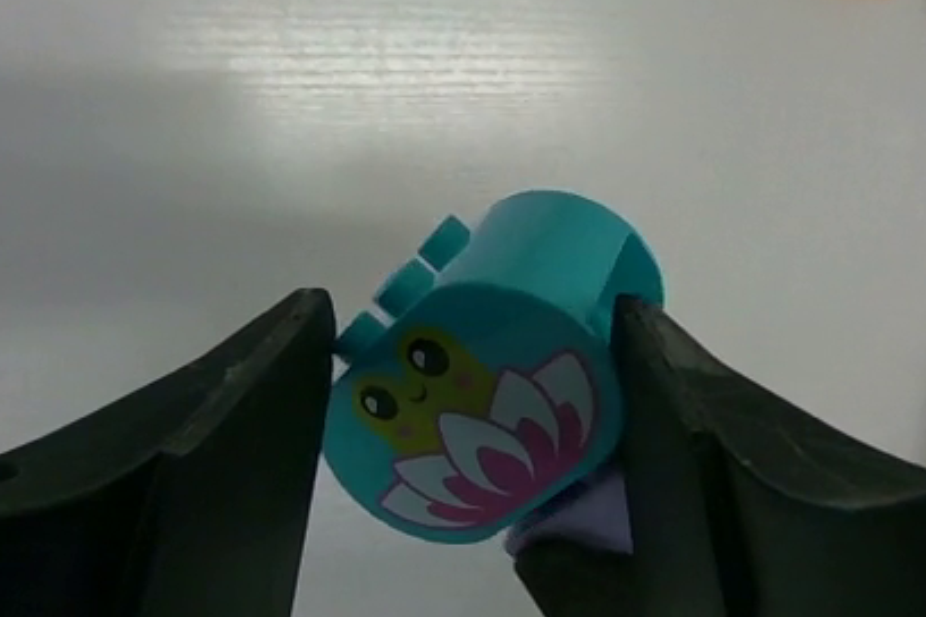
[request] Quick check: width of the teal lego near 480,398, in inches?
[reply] 1.7 in
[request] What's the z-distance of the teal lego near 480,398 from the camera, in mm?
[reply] 135 mm
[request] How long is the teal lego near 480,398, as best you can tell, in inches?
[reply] 2.6 in
